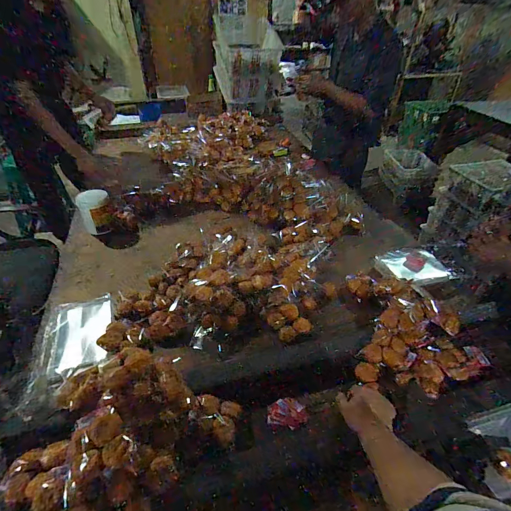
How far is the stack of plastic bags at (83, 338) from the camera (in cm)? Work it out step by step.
Opposite edges: (109, 294), (51, 383)
Real span ≈ 24.9 cm
Apparent span = √((109 - 51)² + (383 - 294)²) = 106 px
Focal length ≈ 320 px
Depth = focal length · real span / apparent span = 320 · 24.9 / 106 = 75.2 cm
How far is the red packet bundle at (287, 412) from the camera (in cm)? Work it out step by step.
Opposite edges: (267, 413), (307, 413)
Real span ≈ 8.4 cm
Apparent span = 307 - 267 = 40 px
Depth = focal length · real span / apparent span = 320 · 8.4 / 40 = 67.2 cm
